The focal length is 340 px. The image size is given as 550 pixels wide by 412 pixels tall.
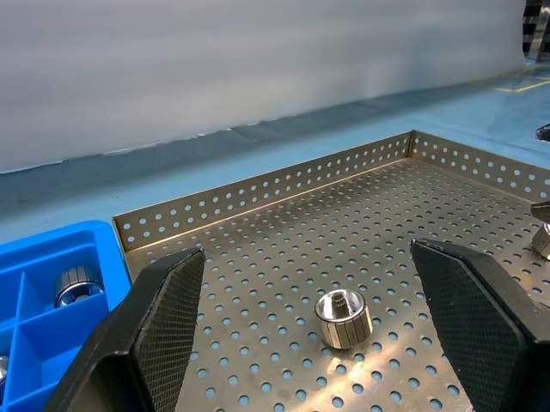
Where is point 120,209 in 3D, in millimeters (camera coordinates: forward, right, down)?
(419, -191, 1)

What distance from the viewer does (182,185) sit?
467mm

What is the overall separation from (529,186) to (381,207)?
163 mm

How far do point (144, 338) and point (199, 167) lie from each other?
1.543 ft

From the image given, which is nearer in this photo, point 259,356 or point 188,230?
point 259,356

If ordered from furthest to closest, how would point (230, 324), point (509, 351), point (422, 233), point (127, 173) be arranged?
point (127, 173) → point (422, 233) → point (230, 324) → point (509, 351)

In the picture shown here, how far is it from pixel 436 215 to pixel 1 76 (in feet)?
1.988

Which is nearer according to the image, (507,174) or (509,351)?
(509,351)

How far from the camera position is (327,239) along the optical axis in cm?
34.2

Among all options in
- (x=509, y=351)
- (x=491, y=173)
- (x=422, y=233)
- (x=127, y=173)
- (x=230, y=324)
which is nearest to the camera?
(x=509, y=351)

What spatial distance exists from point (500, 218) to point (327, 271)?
0.664ft

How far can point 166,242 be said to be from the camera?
358 millimetres

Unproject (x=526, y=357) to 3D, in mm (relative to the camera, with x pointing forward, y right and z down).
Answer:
(58, 44, 26)

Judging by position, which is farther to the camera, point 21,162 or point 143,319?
point 21,162

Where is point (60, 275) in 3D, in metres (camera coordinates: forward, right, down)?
(0.267, -0.171, 0.055)

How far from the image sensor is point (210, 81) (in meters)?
0.633

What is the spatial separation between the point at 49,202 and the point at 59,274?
0.222m

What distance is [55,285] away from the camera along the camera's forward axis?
0.870 ft

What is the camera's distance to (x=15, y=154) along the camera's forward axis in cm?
52.4

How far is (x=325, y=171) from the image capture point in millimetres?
437

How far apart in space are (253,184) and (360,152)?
16.3 centimetres

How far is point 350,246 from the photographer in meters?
0.330

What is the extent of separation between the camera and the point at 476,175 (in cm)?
41.9
